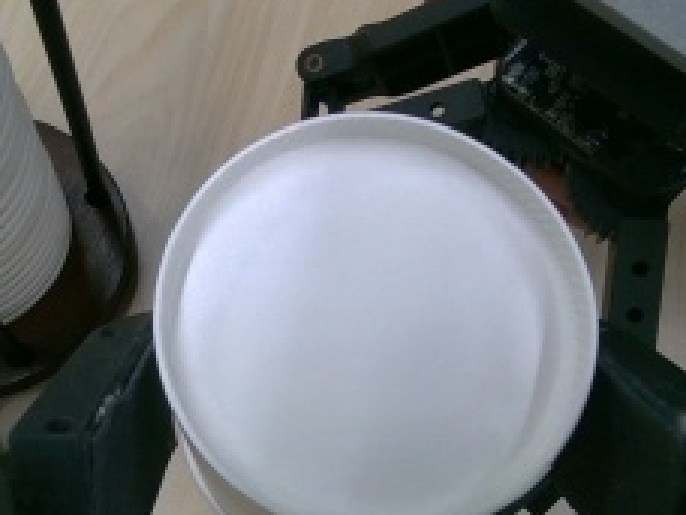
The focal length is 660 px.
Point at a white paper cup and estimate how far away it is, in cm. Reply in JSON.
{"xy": [377, 317], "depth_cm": 8.2}
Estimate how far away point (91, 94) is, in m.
0.266
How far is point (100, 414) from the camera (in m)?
0.074
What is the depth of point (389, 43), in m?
0.155
